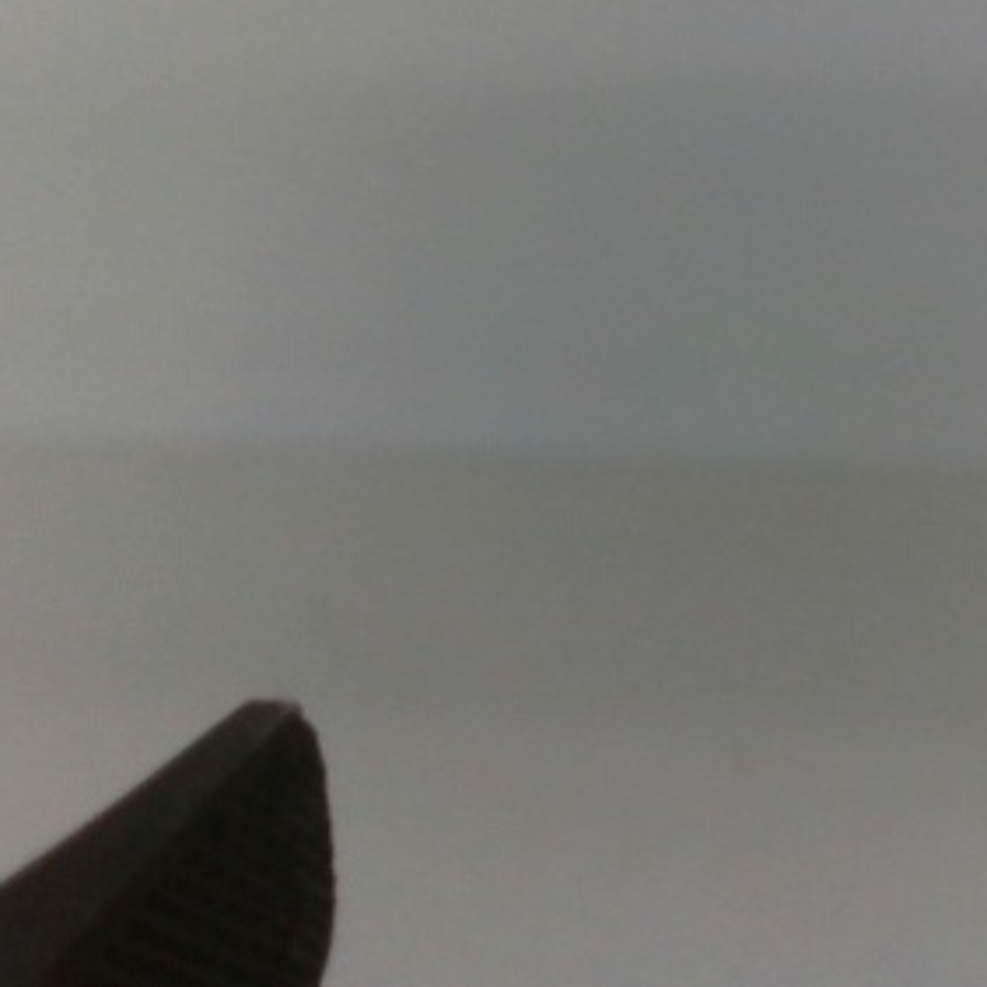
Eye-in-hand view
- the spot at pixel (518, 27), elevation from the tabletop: 19.0 cm.
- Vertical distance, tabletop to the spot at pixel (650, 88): 16.7 cm.
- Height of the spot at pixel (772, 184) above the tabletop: 12.9 cm.
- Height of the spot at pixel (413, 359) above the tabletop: 4.9 cm.
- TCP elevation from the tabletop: 21.0 cm.
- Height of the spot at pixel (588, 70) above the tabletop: 17.3 cm.
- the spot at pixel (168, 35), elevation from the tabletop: 18.4 cm.
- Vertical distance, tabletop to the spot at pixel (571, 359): 5.1 cm.
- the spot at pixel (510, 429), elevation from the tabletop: 1.8 cm.
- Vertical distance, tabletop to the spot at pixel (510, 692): 0.0 cm.
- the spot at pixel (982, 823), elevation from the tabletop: 0.0 cm.
